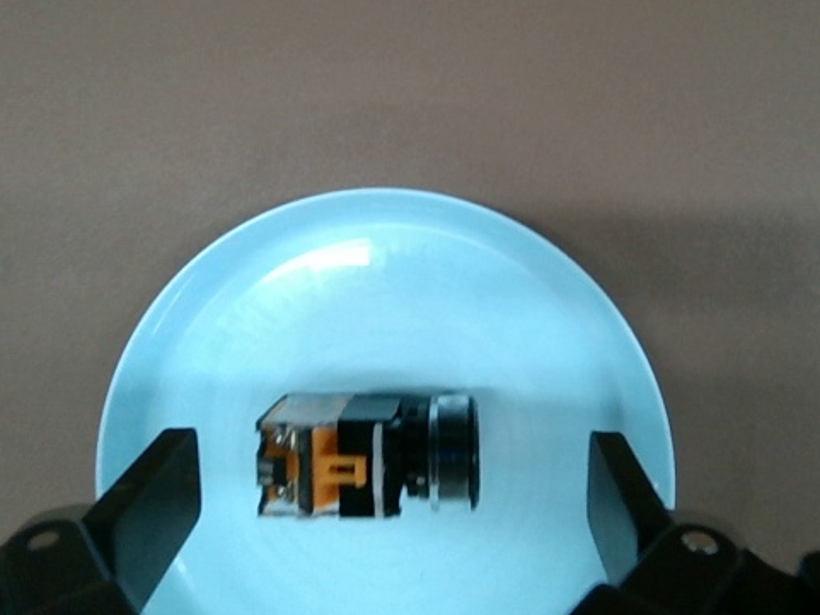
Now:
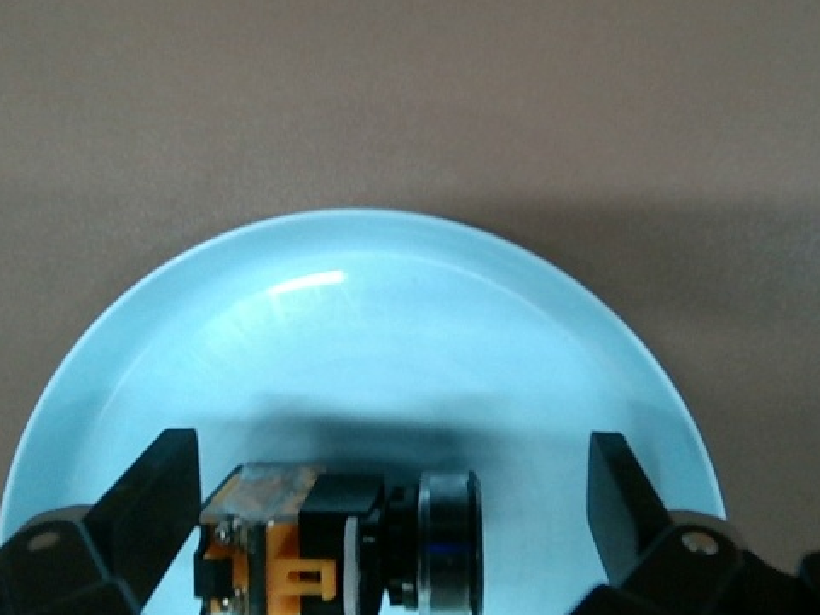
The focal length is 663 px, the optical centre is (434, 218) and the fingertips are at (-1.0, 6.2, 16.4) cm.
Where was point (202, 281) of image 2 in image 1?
[253, 249]
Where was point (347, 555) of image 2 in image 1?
[375, 452]
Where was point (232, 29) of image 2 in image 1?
[276, 44]
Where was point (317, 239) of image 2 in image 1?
[348, 213]
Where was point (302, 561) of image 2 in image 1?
[340, 457]
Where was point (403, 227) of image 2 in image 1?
[417, 204]
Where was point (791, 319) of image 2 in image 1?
[735, 301]
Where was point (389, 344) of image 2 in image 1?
[407, 298]
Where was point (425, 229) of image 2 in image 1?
[435, 205]
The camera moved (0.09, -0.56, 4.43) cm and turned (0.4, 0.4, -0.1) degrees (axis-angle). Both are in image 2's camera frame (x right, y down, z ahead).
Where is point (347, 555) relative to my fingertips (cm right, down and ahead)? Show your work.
In image 1: (375, 452)
Lens distortion: small
Corrected for the turn = (375, 452) rotated by (-0.4, -0.4, 0.1) degrees = (370, 457)
Parallax in y = 457 - 555 = -98 px
Pixels from centre = 457 - 218 = 239 px
Depth = (focal length * move down - pixels from centre * move ahead) / parallax = (663 * (-0.56) - 239 * 4.43) / (-98) = (-371.28 - 1058.77) / (-98) = -1430.05 / (-98) = 14.6 cm
Right of the camera = (x - centre x) * depth / focal length = (347 - 434) * 14.6 / 663 = -1.9 cm
Down from the camera = (y - centre y) * depth / focal length = (555 - 218) * 14.6 / 663 = 7.4 cm
Offset = (right, down, depth) - fingertips = (-1.9, 7.4, 14.6) - (-1.0, 6.2, 16.4) = (-0.9, 1.2, -1.8) cm
Between the fingers? maybe
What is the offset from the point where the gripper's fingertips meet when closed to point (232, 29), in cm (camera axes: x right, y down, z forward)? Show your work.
In image 1: (276, 44)
Lens distortion: small
Corrected for the turn = (276, 44) rotated by (-0.4, -0.4, 0.1) degrees = (272, 48)
Parallax in x = 272 - 232 = 40 px
Pixels from centre = 272 - 434 = -162 px
Depth = (focal length * move right - pixels from centre * move ahead) / parallax = (663 * 0.09 - (-162) * 4.43) / 40 = (59.67 - (-717.66)) / 40 = 777.33 / 40 = 19.4 cm
Right of the camera = (x - centre x) * depth / focal length = (232 - 434) * 19.4 / 663 = -5.9 cm
Down from the camera = (y - centre y) * depth / focal length = (29 - 218) * 19.4 / 663 = -5.5 cm
Offset = (right, down, depth) - fingertips = (-5.9, -5.5, 19.4) - (-1.0, 6.2, 16.4) = (-4.9, -11.7, 3.0) cm
Between the fingers? no
